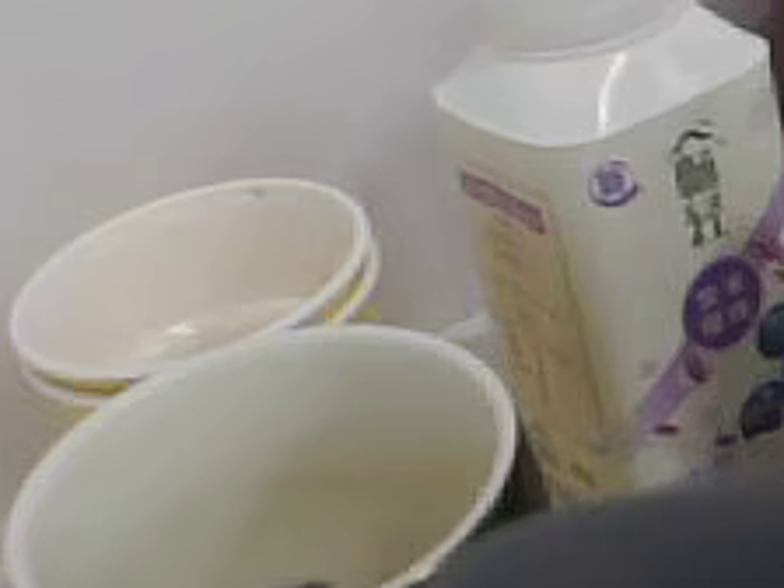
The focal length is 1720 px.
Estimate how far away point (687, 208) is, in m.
0.336
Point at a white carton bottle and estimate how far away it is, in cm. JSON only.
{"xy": [617, 236], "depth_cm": 33.3}
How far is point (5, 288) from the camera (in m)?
0.394
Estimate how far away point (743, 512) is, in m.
0.084
